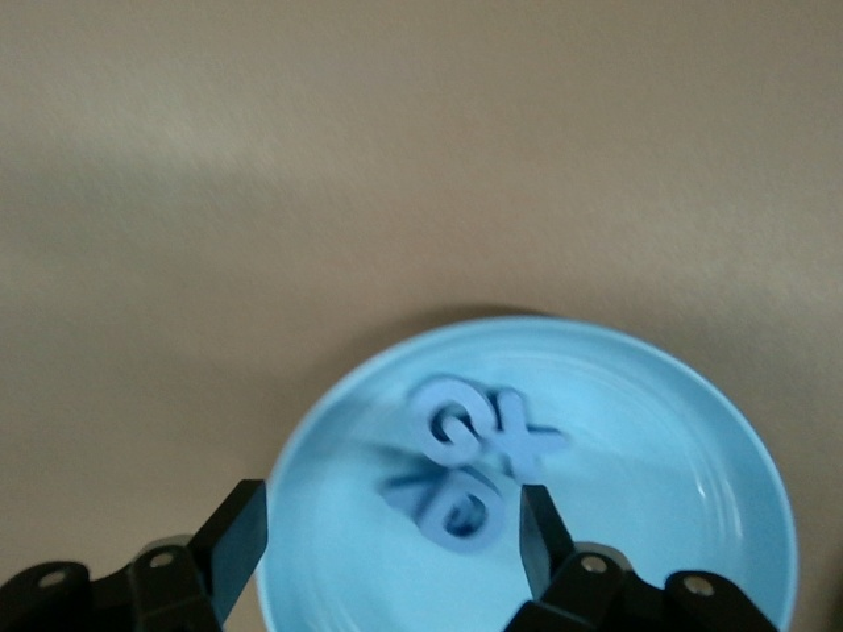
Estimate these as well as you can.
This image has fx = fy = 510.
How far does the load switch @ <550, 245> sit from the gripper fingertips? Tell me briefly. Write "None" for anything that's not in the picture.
None

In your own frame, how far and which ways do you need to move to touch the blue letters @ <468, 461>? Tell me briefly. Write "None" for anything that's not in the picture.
Should be 0.027 m right, 0.002 m up and 0.042 m forward.

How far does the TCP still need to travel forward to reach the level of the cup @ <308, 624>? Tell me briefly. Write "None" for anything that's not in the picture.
None

